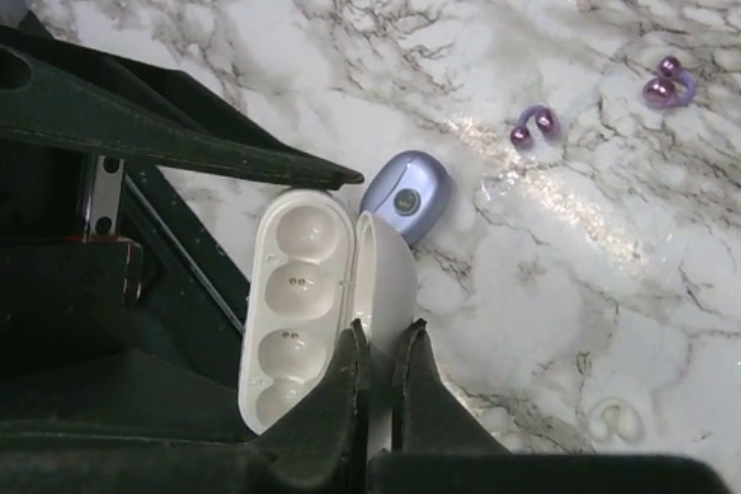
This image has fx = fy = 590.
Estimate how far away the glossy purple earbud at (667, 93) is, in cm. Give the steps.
Actual size: about 2.7 cm
Edge pixels: (657, 108), (683, 70)
Size in the image = sqrt((683 - 657)^2 + (108 - 70)^2) = 46 px
Depth = focal length * actual size / size in the image = 590 * 2.7 / 46 = 34.6 cm
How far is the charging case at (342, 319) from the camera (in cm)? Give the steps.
Actual size: about 4.0 cm
Edge pixels: (247, 307), (406, 327)
Size in the image = sqrt((406 - 247)^2 + (327 - 307)^2) = 160 px
Depth = focal length * actual size / size in the image = 590 * 4.0 / 160 = 14.8 cm
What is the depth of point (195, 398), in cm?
17.5
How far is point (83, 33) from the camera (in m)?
0.55
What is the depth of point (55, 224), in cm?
18.1
